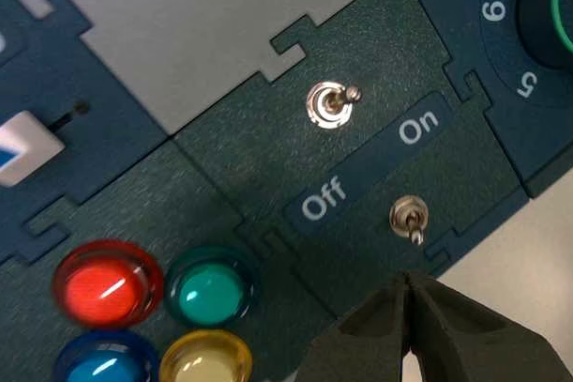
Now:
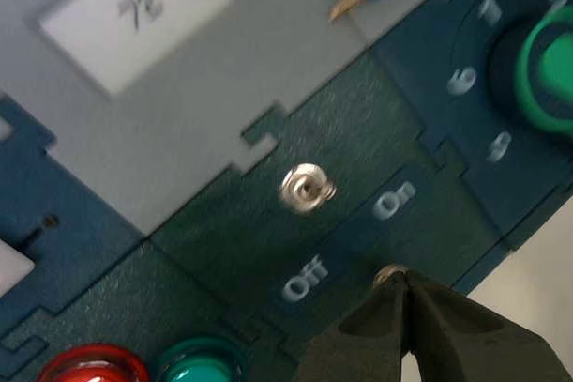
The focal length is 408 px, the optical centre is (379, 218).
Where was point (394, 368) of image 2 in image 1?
on the gripper
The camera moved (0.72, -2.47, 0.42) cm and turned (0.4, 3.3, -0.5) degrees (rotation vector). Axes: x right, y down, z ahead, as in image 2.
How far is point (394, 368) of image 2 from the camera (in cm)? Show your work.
Same point in image 1: it moves with the camera, so can't triangulate
Estimated depth ~ 7.6 cm
